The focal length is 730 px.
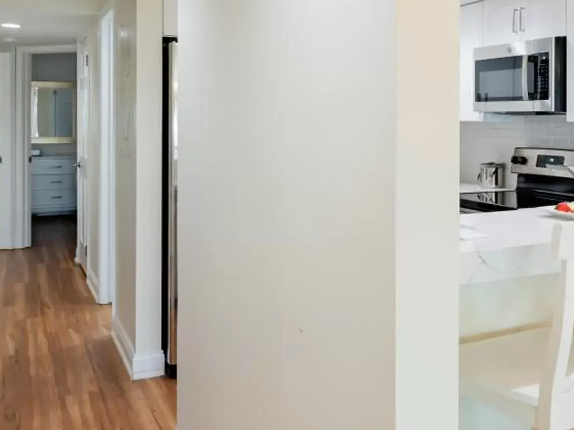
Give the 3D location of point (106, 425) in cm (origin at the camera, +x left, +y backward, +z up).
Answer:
(77, -360, -94)

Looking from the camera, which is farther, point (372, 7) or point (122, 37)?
point (122, 37)

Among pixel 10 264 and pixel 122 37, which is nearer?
pixel 122 37

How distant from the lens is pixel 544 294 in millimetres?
2155

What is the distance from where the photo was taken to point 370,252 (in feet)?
4.61

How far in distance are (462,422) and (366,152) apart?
105 centimetres

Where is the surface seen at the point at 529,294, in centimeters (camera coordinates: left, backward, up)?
(-74, -213, -24)

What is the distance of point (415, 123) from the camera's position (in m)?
1.31

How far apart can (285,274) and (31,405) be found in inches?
96.6

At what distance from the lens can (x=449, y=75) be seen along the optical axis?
52.3 inches

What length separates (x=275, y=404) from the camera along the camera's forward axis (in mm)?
1974

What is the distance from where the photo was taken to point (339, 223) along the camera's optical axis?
1.53 m

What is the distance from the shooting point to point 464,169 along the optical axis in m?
5.22

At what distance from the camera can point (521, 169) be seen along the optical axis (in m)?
4.37

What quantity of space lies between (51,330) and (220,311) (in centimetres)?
304

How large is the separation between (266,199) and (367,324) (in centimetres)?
64

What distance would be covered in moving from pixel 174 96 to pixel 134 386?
1.52 metres

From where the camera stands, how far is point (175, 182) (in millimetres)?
4083

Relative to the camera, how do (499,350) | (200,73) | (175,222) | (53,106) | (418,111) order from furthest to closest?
(53,106) → (175,222) → (200,73) → (499,350) → (418,111)

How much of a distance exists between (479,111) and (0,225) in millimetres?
5868

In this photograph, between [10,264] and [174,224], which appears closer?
[174,224]

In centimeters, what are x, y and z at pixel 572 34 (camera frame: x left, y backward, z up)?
(-149, -358, 95)

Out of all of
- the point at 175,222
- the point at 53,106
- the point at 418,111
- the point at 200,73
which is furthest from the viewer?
the point at 53,106
